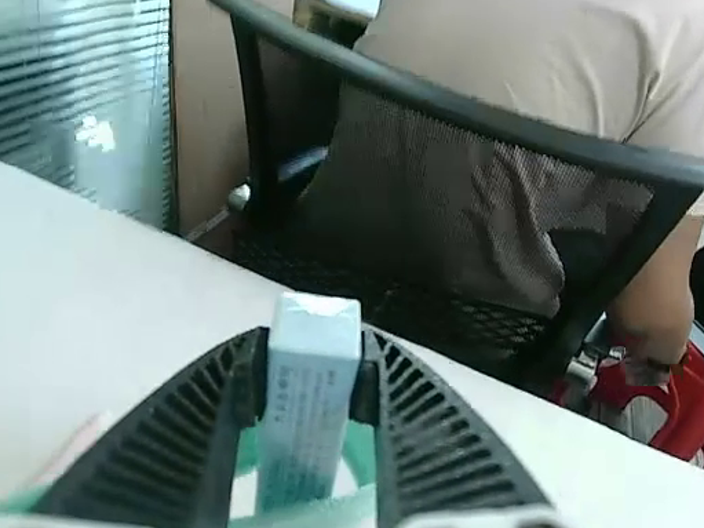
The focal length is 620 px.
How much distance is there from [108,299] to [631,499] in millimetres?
389

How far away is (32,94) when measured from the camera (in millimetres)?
923

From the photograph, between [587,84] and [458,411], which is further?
[587,84]

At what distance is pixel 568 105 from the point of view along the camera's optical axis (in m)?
0.60

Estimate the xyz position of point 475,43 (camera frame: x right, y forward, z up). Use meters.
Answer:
(0.120, 0.605, 0.214)

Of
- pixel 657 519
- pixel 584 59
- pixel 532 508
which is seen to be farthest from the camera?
pixel 584 59

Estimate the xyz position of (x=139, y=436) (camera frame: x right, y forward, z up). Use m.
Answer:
(-0.034, 0.099, -0.028)

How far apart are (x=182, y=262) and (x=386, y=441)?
16.77 inches

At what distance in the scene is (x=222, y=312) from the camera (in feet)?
1.54

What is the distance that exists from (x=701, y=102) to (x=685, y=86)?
22mm

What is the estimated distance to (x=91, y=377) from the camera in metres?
0.39

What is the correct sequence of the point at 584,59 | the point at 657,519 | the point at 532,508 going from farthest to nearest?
the point at 584,59
the point at 657,519
the point at 532,508

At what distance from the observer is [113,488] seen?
0.291ft

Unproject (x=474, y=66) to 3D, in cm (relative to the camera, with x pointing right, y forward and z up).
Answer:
(11.9, 60.7, 19.2)

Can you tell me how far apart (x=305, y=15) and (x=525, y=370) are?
103.7cm

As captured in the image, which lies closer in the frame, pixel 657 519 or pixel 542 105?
pixel 657 519

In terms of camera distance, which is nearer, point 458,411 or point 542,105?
point 458,411

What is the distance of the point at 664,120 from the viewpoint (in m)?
0.60

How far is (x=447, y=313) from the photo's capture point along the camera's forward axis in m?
0.72

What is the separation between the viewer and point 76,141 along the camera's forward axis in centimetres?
102.8

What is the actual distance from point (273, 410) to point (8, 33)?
926mm

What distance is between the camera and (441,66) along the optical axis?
0.62m

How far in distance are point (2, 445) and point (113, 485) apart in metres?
0.31
